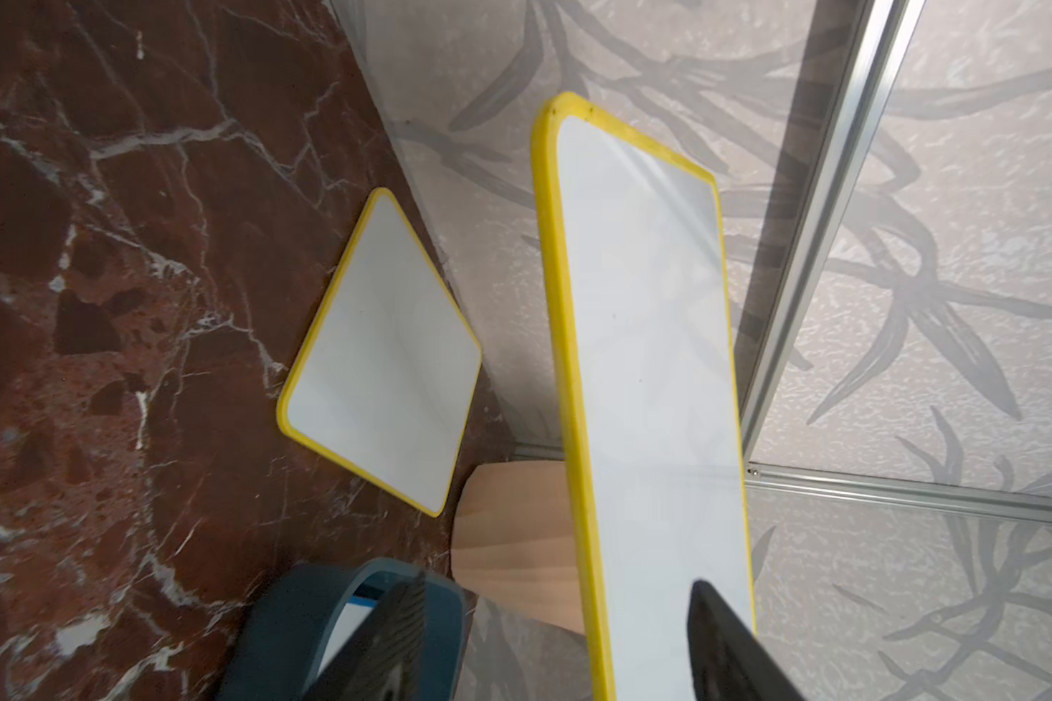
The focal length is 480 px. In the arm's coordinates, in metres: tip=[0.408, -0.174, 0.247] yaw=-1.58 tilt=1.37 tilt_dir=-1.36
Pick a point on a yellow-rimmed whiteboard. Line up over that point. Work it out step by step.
Yellow-rimmed whiteboard: at (629, 218)
Spot straight below the gripper: left of the picture
Error right in the picture ≈ 0.090 m
Error up in the picture ≈ 0.066 m
Picture right, in the arm's axes = (cos(yaw), sin(yaw)) = (cos(-1.58), sin(-1.58)) = (-0.009, -1.000)
Picture up, in the arm's axes = (-sin(yaw), cos(yaw)) = (1.000, -0.009)
Move = error right × picture right + error up × picture up = 0.090 × (-0.009, -1.000) + 0.066 × (1.000, -0.009) = (0.065, -0.091) m
Target = tip + move = (0.408, -0.174) + (0.065, -0.091) = (0.473, -0.265) m
Length of the move = √(0.065² + (-0.091)²) = 0.112 m
Already lined up (within 0.02 m)? 0.112 ≥ 0.02, so no
